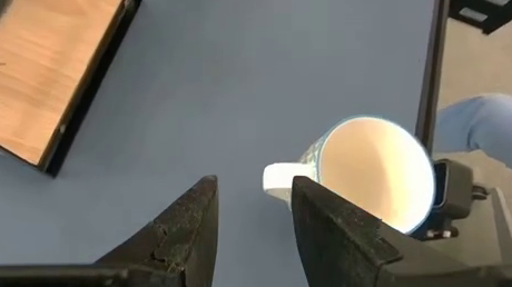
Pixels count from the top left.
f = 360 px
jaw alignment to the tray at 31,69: left 16.7 centimetres, then up 0.1 centimetres
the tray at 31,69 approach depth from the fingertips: 19.5 centimetres
